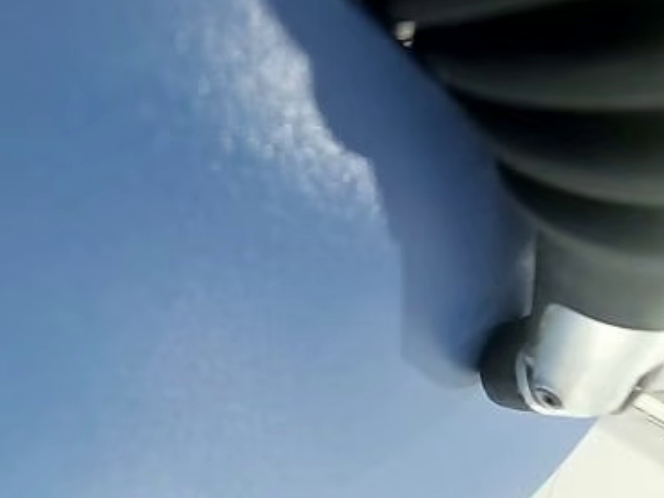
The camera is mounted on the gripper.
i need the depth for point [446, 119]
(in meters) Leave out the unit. 0.075
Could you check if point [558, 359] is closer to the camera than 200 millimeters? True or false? true
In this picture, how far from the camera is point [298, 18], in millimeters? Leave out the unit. 59
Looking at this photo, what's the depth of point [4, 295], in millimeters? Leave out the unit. 53
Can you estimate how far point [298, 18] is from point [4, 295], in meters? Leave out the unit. 0.039
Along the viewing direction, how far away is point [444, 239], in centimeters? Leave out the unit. 9.1
